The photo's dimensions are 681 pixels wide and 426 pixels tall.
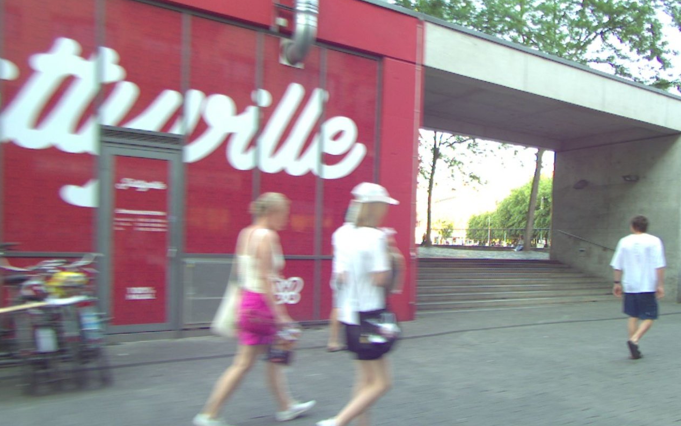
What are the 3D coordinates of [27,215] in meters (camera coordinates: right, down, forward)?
(-3.66, 0.04, 6.36)

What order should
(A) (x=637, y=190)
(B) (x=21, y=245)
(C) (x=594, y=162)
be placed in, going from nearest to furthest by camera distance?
1. (B) (x=21, y=245)
2. (A) (x=637, y=190)
3. (C) (x=594, y=162)

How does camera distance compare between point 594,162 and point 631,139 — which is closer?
point 631,139

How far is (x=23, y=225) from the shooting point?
250 inches

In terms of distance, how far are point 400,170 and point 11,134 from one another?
545 cm

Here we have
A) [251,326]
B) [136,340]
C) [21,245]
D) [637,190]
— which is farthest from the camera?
[637,190]

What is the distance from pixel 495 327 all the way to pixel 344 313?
18.0 feet

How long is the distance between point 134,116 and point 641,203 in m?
12.9

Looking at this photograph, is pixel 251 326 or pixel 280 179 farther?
pixel 280 179

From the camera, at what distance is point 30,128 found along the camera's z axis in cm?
639

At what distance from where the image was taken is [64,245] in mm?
6564

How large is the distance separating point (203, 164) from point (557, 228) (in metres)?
12.5

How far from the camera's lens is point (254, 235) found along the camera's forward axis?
12.5 ft

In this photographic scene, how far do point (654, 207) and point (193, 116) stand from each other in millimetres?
12107

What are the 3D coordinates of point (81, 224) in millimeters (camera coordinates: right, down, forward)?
(-3176, 144, 6634)

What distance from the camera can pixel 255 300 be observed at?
3686 mm

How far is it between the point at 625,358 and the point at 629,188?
31.0 ft

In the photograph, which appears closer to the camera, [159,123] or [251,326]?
[251,326]

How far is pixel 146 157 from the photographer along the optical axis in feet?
23.1

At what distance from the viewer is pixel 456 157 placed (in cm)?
3286

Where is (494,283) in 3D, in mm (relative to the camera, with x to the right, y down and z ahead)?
(3640, 1606, 12231)

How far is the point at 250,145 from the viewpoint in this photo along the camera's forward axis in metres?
7.74

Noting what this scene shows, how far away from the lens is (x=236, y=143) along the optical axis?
761 centimetres
